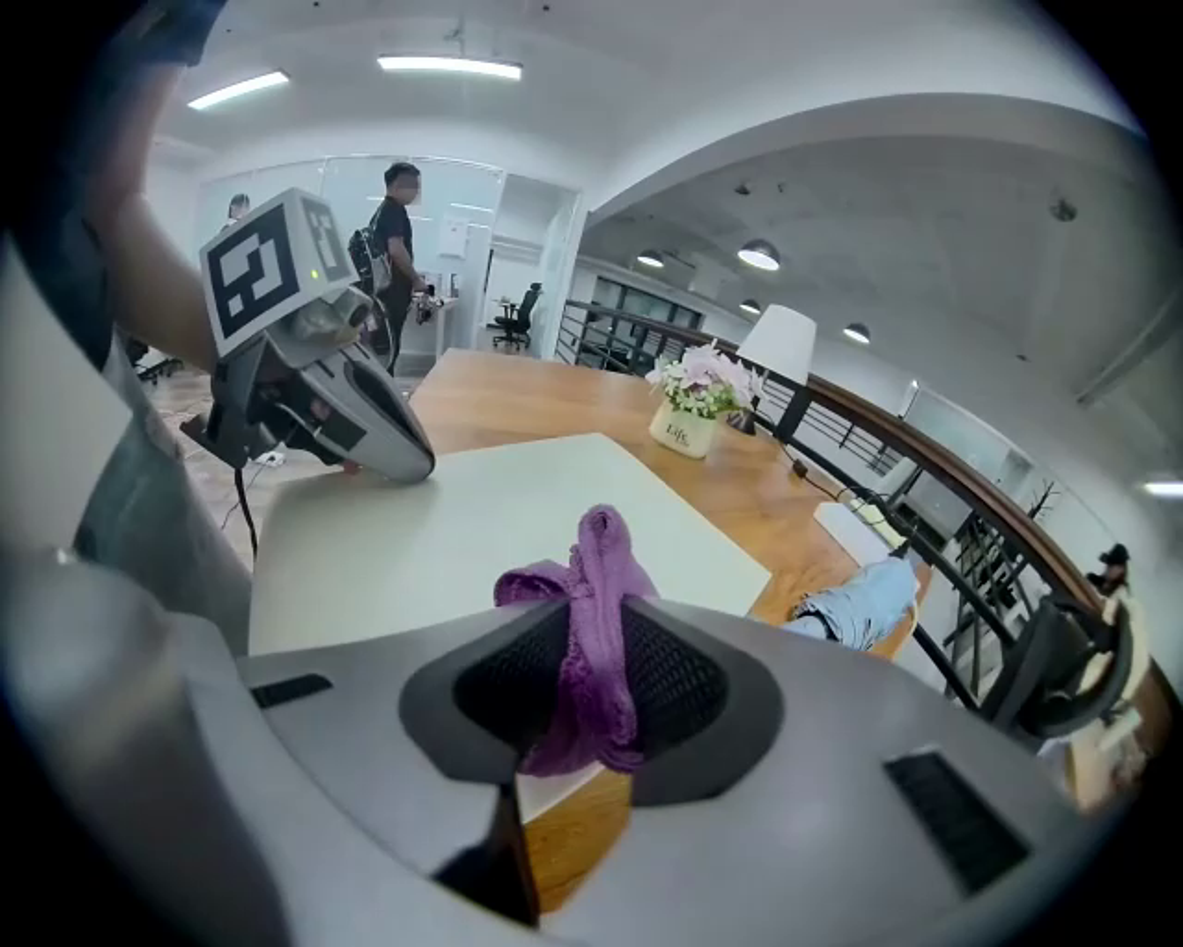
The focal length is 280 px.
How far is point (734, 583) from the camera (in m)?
0.190
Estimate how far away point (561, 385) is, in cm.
66.9
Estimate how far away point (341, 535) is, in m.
0.132
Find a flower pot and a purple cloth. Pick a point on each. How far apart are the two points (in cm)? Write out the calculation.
Flower pot: pixel (684, 431), depth: about 49.2 cm
Purple cloth: pixel (594, 725), depth: about 8.9 cm
Offset in the image plane: about 23.2 cm
Depth offset = 49.2 - 8.9 = 40.3 cm
Distance = sqrt(offset in the image plane^2 + depth offset^2) = sqrt(23.2^2 + 40.3^2) = 46.5 cm
